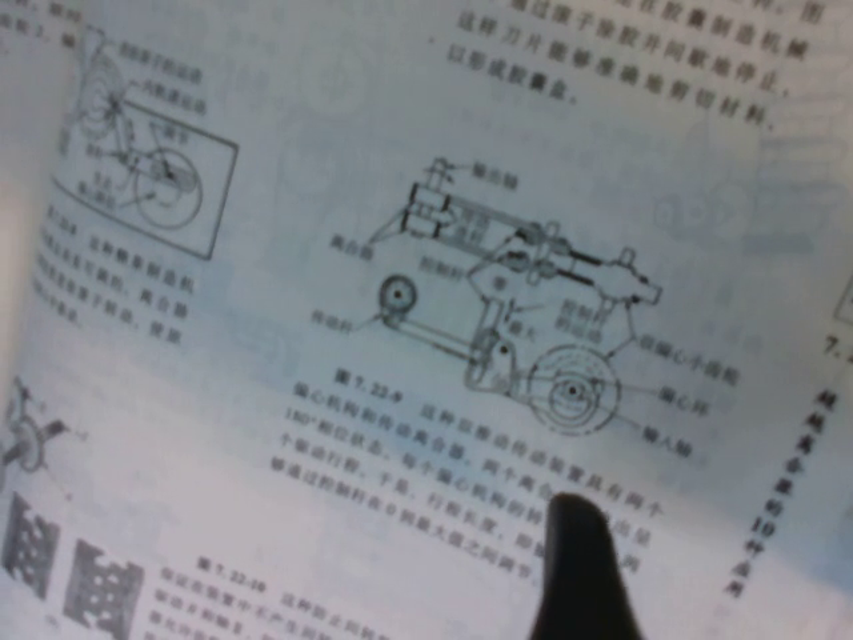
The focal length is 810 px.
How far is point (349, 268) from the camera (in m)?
0.143
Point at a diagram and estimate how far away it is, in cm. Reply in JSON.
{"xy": [552, 306], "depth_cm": 13.7}
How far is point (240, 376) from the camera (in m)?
0.151
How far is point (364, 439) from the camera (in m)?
0.148
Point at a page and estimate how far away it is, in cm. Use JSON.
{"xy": [395, 272], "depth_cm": 14.1}
